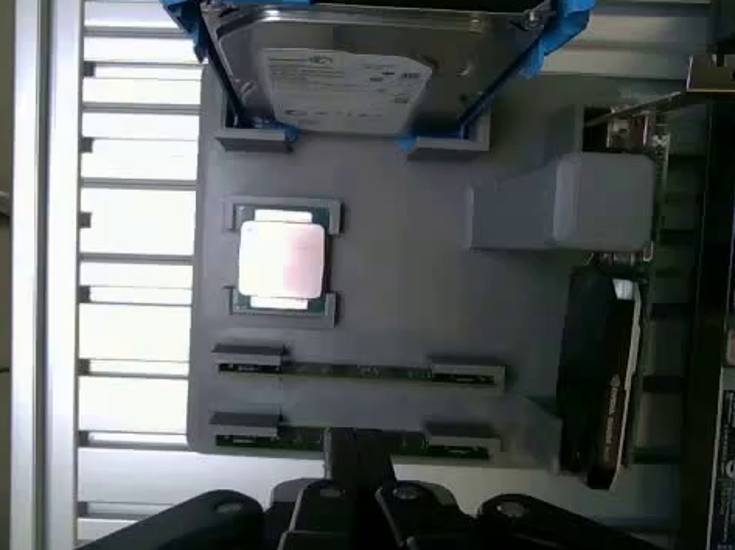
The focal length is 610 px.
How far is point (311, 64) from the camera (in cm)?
20.7
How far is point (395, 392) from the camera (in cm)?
32.1
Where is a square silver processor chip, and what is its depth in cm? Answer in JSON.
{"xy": [282, 260], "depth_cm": 30.5}
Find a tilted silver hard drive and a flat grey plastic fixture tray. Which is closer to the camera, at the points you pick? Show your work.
Tilted silver hard drive: at (347, 72), depth ≈ 21.4 cm
Flat grey plastic fixture tray: at (434, 283), depth ≈ 31.8 cm
Compare the depths: 21.4 < 31.8
Closer: tilted silver hard drive
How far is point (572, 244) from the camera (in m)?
0.18
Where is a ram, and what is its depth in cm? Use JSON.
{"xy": [303, 435], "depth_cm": 31.6}
